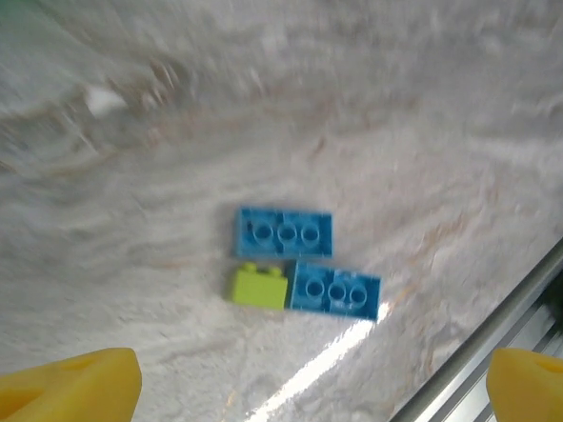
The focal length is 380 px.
Query: Determine the axial distance between the fingertips and the small lime-green plastic brick near (x=257, y=288).
(A) 7.0 centimeters
(B) 4.3 centimeters
(C) 2.6 centimeters
(D) 11.5 centimeters
Result: (D) 11.5 centimeters
Query: Q: lateral offset of the small lime-green plastic brick near (x=257, y=288) from the end effector's fingertips.
(A) right by 3.2 centimeters
(B) left by 3.2 centimeters
Result: (B) left by 3.2 centimeters
